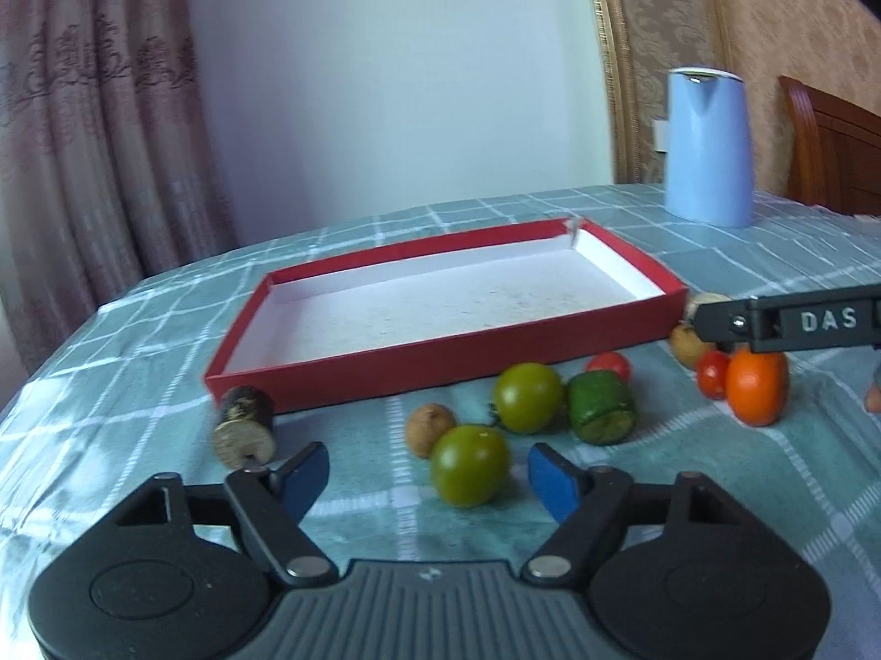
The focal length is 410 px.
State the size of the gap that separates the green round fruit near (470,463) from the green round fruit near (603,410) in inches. 1.5
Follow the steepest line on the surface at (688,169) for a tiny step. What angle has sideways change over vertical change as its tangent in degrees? 5
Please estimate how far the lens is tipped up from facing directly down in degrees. 61
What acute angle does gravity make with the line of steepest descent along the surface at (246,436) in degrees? 3
